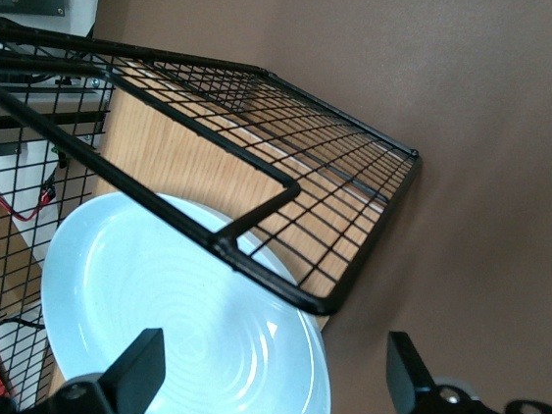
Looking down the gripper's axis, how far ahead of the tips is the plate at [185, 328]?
0.050 metres or so.
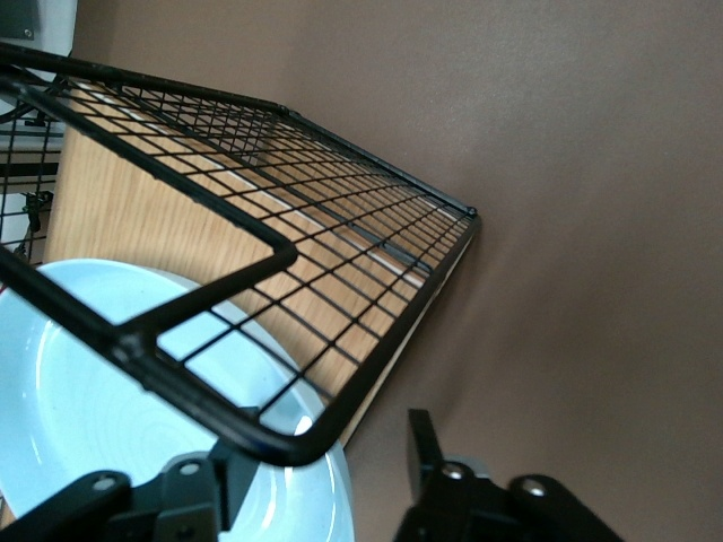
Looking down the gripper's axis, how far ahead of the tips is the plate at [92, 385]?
0.031 metres or so.
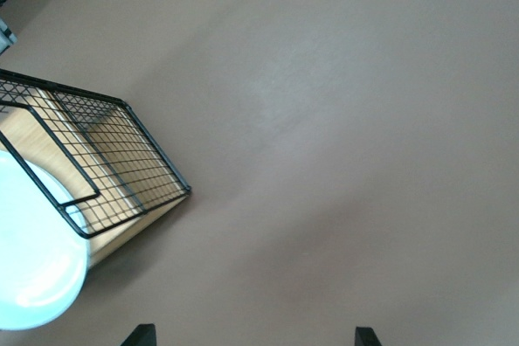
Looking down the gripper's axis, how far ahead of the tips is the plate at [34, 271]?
0.185 metres or so.
